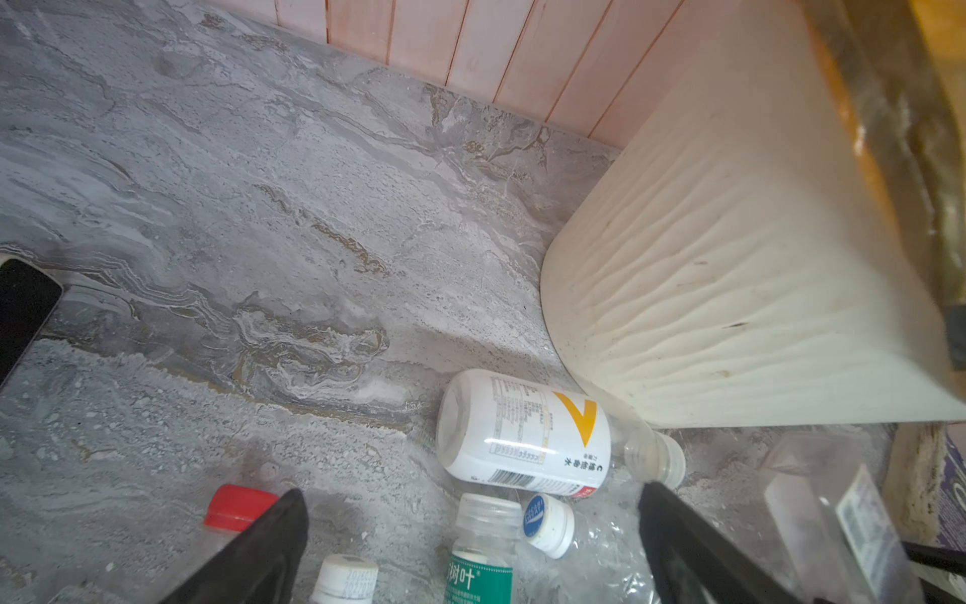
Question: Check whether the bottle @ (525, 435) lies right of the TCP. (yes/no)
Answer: Yes

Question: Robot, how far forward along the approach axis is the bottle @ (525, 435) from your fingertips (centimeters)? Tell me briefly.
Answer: 8.8 cm.

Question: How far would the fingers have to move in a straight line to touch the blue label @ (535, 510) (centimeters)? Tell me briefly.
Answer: It measures 15.9 cm.

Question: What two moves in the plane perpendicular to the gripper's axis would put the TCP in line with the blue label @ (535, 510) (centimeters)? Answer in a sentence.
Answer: It's 4.3 cm to the right and 12.6 cm down in the gripper's frame.

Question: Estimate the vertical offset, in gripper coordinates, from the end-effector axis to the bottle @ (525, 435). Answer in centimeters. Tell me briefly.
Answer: Move 6.5 cm down.

